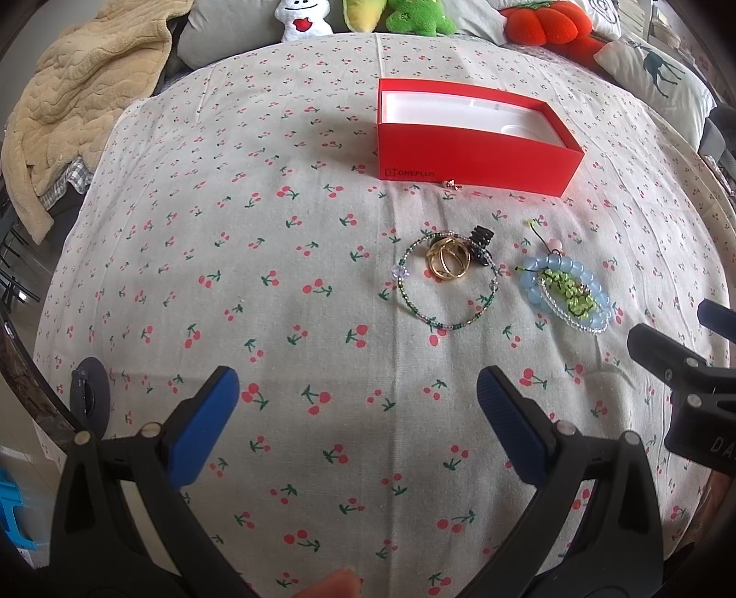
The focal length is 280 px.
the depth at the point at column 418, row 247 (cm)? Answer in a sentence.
The estimated depth of the point at column 418, row 247 from the camera is 18.5 cm.
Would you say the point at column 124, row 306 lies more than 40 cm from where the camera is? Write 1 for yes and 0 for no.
0
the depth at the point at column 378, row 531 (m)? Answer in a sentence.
In this image, the depth of the point at column 378, row 531 is roughly 0.101 m.
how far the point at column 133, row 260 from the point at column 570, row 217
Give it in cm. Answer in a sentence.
The point at column 133, row 260 and the point at column 570, row 217 are 39.8 cm apart.
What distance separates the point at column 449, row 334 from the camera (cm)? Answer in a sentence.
Along the camera's viewing axis, the point at column 449, row 334 is 15.4 cm out.
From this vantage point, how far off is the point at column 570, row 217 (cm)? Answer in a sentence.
From the viewpoint of this photo, the point at column 570, row 217 is 18.8 cm away.
